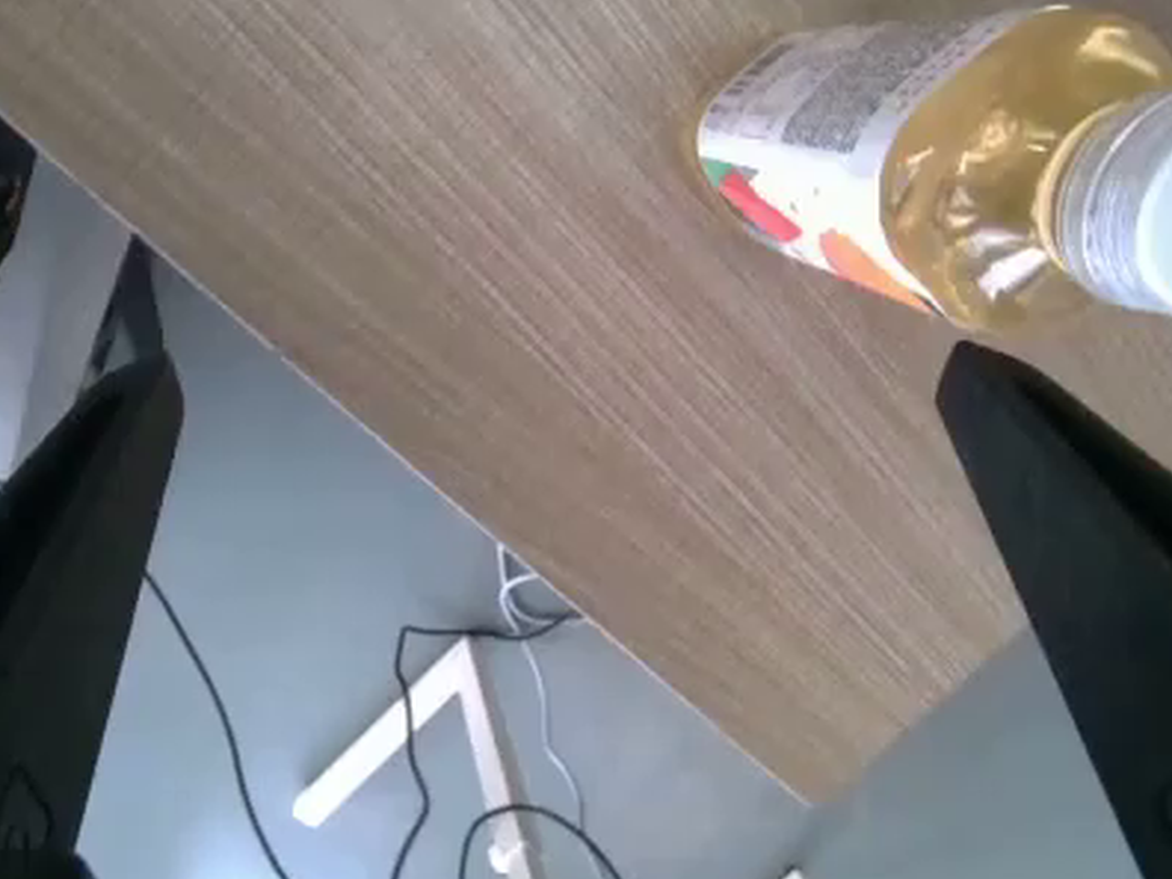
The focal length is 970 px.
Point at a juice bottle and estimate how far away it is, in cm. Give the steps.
Location: (957, 155)
Opposite edges: (1007, 12), (1024, 322)
Size in pixels = √((1024 − 1007)² + (322 − 12)²) = 310 px
True size ≈ 6.6 cm
Depth = focal length × true size ÷ size in pixels = 970 × 6.6 ÷ 310 = 20.7 cm
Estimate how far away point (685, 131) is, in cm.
32.6
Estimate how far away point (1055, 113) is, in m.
0.188
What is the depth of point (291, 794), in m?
1.333
